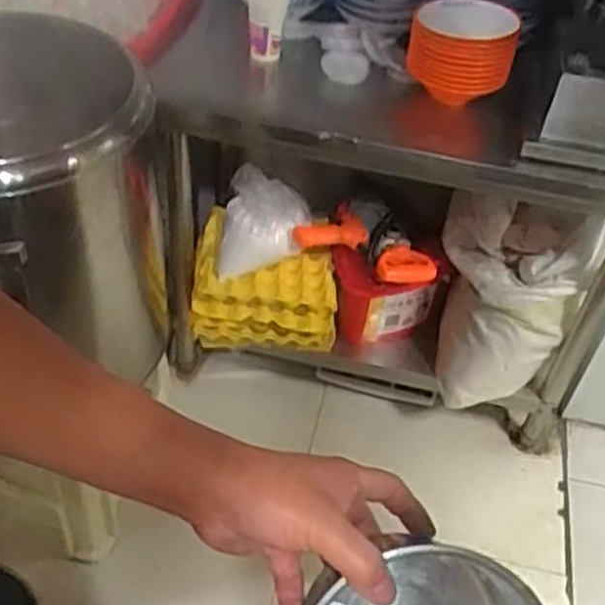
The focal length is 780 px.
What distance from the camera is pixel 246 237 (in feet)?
4.778

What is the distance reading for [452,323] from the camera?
1560 mm

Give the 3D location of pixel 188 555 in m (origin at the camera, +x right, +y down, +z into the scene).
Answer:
(-0.209, 0.463, 1.435)

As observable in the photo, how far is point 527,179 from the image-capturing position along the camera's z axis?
1179 mm

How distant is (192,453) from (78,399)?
6.8 cm

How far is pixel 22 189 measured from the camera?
3.162 ft

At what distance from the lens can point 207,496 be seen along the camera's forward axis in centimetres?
43.2

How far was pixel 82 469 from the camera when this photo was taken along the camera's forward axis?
1.453 ft

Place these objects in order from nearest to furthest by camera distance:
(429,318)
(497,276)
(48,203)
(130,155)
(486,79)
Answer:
(48,203) < (130,155) < (486,79) < (497,276) < (429,318)

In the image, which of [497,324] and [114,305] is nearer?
[114,305]

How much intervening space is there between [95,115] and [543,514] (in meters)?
1.221

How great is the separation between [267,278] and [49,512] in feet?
1.926

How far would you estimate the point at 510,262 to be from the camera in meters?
1.478

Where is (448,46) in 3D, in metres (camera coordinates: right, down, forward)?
(0.213, -0.375, 1.130)

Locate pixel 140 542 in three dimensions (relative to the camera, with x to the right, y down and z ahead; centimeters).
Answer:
(-30.1, 44.6, 145.5)

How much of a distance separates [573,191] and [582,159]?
53 mm

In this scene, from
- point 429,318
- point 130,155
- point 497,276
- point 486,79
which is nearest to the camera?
point 130,155

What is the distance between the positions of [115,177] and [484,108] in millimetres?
615

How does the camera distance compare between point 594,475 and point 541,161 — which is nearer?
point 541,161

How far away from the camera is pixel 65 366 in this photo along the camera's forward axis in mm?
429

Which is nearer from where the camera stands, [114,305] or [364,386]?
[114,305]

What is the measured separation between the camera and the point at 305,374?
1.777 m

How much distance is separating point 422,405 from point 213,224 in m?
0.616
